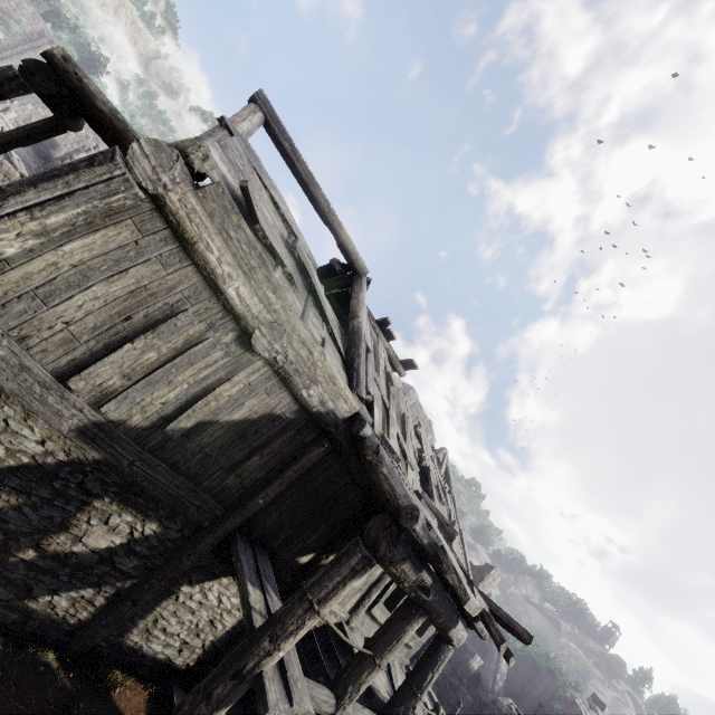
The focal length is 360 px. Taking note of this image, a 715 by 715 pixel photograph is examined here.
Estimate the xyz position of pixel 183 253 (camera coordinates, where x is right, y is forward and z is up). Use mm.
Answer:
(-2177, 4480, 1309)

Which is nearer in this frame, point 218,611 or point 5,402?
point 5,402

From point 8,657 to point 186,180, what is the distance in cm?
651

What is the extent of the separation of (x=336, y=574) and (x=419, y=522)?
127 cm

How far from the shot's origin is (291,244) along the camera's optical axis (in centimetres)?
624

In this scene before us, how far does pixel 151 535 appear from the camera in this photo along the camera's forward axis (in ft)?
17.7

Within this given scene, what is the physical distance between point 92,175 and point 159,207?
2.26ft

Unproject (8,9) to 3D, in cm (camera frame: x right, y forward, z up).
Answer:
(-2948, 3019, 2939)

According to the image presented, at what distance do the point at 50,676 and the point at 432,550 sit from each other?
5548 millimetres

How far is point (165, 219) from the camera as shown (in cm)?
428

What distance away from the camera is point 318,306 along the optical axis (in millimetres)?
6734

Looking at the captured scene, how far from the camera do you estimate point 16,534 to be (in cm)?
445

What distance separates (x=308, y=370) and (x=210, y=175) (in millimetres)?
3058

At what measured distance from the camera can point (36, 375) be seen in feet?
13.2

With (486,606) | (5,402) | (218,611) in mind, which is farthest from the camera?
(218,611)

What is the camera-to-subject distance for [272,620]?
4.50 meters

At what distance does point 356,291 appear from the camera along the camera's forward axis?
9.88 meters

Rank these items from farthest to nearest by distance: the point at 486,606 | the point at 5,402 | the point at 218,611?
the point at 218,611, the point at 486,606, the point at 5,402

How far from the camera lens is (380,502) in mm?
7805

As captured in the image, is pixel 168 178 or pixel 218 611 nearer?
pixel 168 178

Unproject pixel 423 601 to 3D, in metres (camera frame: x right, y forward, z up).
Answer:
(1.08, 5.80, -3.96)

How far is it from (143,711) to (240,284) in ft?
22.8

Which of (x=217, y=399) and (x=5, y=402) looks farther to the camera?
(x=217, y=399)
